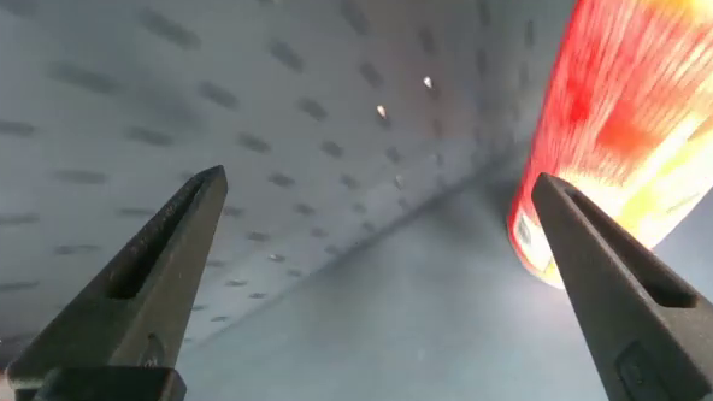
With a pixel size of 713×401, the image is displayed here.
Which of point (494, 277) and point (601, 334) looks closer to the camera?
point (601, 334)

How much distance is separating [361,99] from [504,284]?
0.127 metres

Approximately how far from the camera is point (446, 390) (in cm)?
19.1

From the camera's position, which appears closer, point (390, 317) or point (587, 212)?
point (587, 212)

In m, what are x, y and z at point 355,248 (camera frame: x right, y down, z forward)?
(0.000, 0.028, 0.234)

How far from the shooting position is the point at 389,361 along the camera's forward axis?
0.661 feet

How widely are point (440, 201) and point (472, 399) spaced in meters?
0.109

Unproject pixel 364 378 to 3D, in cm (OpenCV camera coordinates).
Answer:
(0.4, 9.1, 20.0)

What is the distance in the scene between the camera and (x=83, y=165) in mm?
116

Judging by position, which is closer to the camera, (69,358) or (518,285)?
(69,358)

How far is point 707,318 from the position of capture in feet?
0.256

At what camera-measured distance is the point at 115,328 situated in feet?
0.234

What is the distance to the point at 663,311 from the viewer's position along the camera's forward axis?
0.258 ft

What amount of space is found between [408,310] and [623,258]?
132mm

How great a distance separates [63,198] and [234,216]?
6.1 cm

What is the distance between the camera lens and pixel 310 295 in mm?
224

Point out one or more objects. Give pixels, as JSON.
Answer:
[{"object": "pegboard", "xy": [264, 140]}, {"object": "can", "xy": [619, 129]}]

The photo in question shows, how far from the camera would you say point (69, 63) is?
9.6 cm
